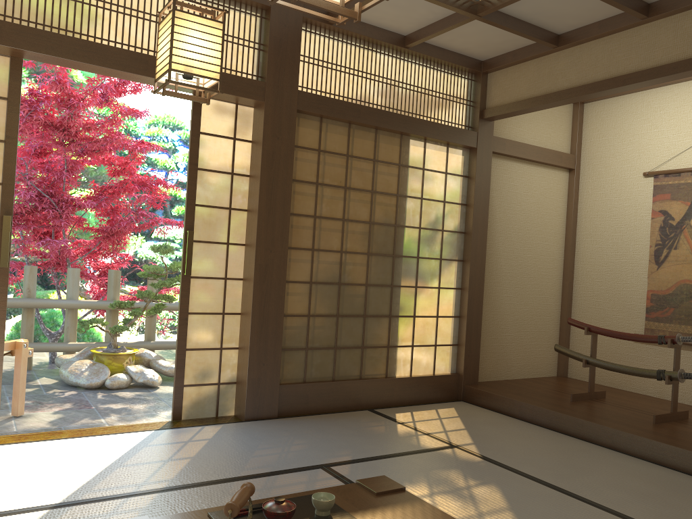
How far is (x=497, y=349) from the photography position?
5591 millimetres

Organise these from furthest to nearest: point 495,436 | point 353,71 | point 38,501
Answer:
point 353,71
point 495,436
point 38,501

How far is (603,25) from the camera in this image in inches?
168

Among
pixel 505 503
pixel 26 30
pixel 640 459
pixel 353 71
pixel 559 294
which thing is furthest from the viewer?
pixel 559 294

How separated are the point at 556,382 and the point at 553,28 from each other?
3156 mm

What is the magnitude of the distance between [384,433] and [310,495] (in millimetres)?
2115

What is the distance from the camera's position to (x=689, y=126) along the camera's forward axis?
16.9 feet

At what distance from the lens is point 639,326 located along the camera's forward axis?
17.8 ft

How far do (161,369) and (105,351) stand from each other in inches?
21.7

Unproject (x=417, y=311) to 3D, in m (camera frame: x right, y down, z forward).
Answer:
(0.61, 0.44, 5.09)

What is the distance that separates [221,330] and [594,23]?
3477mm

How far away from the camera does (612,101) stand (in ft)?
19.0

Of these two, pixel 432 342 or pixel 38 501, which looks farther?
pixel 432 342

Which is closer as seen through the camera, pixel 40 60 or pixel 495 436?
pixel 40 60

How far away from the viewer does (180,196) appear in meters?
10.2

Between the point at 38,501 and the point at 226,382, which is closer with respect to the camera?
the point at 38,501

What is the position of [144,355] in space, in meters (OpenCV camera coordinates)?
(-2.01, 0.96, 6.01)

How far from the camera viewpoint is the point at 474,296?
17.4 feet

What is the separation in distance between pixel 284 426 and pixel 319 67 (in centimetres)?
262

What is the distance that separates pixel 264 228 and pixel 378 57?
1.74m

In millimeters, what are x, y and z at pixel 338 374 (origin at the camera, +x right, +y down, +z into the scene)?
(-55, 894, 4677)

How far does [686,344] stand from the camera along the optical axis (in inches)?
198

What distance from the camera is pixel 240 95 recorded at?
408cm
